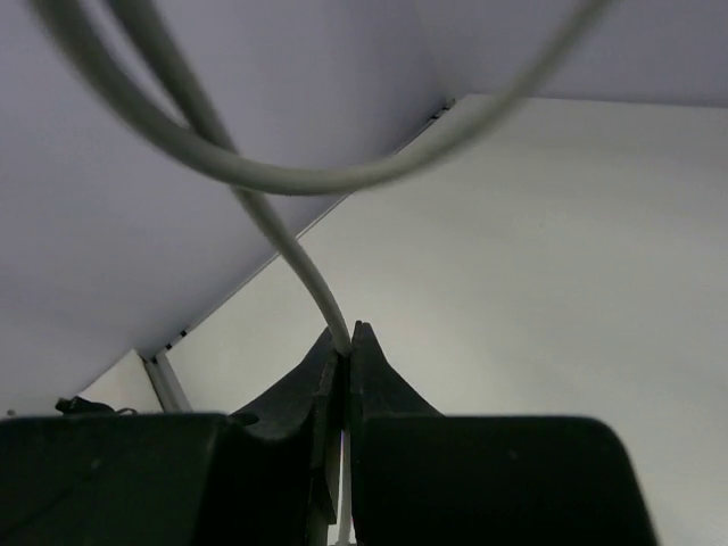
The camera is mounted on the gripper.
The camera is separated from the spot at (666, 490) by 0.298 metres.
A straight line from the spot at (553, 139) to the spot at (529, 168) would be 0.067 metres long.
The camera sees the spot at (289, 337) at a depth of 0.576 metres.
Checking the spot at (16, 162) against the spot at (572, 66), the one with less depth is the spot at (16, 162).
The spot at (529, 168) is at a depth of 0.601 metres.
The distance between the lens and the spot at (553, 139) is 0.623 metres.
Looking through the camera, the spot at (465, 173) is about 0.656 metres away.
